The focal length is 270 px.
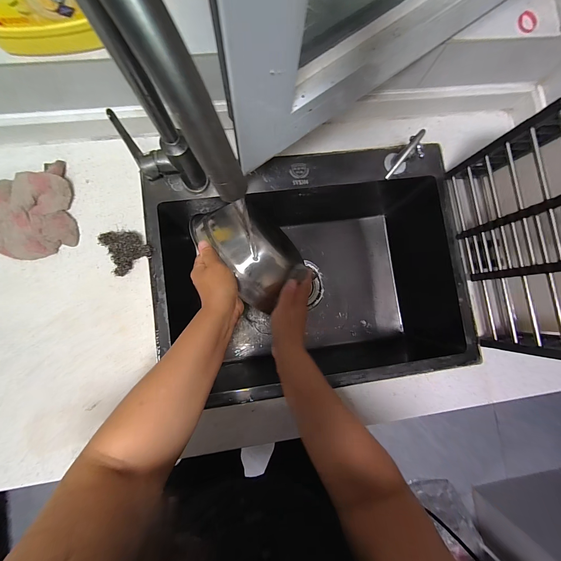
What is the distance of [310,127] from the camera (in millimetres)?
353

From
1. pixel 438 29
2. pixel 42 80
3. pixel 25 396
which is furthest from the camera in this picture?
pixel 42 80

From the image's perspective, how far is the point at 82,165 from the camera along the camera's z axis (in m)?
0.487

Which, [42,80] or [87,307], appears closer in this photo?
[87,307]

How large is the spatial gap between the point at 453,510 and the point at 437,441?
9.77 inches

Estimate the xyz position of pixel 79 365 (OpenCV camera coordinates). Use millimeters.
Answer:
(-341, 145, 454)

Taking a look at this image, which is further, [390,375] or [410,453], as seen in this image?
[410,453]

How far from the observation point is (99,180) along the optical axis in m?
0.488

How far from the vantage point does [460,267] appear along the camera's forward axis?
0.541 meters

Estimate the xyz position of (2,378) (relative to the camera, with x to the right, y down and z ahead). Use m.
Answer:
(-0.467, 0.164, 0.449)

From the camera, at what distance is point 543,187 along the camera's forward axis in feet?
1.287

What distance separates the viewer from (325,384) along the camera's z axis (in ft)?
1.179

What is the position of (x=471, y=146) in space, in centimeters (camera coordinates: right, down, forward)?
(40.4, -28.4, 56.5)

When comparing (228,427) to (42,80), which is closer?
(228,427)

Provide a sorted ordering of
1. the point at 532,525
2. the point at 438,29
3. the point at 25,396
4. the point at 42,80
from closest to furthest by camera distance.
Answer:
1. the point at 438,29
2. the point at 25,396
3. the point at 42,80
4. the point at 532,525

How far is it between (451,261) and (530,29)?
38.5 cm

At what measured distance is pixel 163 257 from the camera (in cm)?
48.6

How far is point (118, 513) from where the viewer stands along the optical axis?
0.241m

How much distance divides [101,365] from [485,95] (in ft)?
2.947

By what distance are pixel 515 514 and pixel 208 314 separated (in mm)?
1469

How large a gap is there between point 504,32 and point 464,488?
5.320ft

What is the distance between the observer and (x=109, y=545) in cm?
22.7

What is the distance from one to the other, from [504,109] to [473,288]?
0.402m
